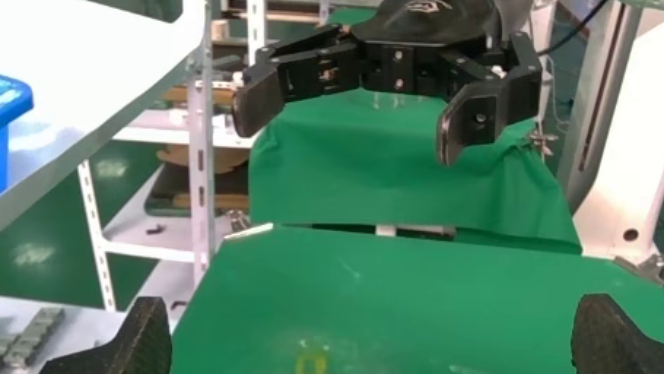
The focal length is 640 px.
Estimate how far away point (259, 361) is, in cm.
67.4
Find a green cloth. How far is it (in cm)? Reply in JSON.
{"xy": [348, 170], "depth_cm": 135.3}
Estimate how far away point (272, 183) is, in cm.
139.2
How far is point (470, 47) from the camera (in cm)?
34.0
